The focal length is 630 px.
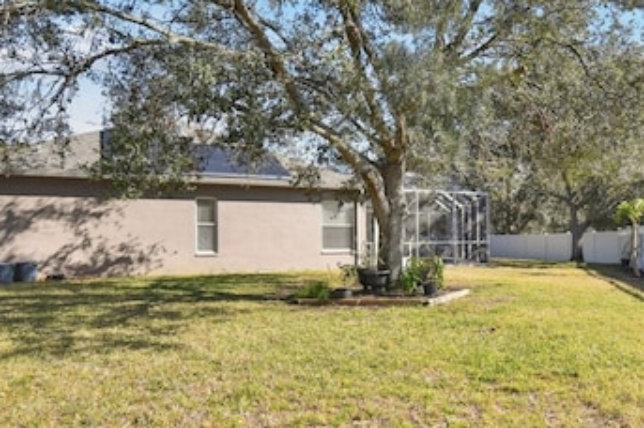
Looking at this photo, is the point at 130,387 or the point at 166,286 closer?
the point at 130,387

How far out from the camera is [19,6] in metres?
8.25

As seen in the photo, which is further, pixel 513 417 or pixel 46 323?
pixel 46 323

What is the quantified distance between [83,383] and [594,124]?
8.41 m

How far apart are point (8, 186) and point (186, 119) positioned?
815 cm

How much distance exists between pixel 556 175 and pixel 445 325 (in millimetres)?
7000

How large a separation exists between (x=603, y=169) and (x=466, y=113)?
5.41 m

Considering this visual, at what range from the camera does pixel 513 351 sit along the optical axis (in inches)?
226

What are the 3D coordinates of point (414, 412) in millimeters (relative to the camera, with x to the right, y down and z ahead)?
(639, 1369, 4273)

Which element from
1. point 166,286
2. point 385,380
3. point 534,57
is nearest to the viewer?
point 385,380

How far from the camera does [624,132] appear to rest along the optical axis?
9935 millimetres

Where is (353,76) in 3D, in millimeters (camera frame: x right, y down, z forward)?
(429, -1744, 8138)

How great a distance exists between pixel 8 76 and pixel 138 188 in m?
2.48

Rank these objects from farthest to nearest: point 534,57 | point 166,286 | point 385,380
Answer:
point 166,286 > point 534,57 > point 385,380

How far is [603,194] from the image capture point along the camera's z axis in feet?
89.5

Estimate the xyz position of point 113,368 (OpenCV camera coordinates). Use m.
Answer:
(-1.80, 1.36, 5.72)

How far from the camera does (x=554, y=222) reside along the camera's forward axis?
37.3 metres

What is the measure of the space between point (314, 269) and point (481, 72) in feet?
32.6

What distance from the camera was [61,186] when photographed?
16049 millimetres

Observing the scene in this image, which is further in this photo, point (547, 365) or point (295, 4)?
point (295, 4)

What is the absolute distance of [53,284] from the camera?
1424cm

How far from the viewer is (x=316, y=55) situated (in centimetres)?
872

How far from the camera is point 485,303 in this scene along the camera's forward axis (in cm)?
931
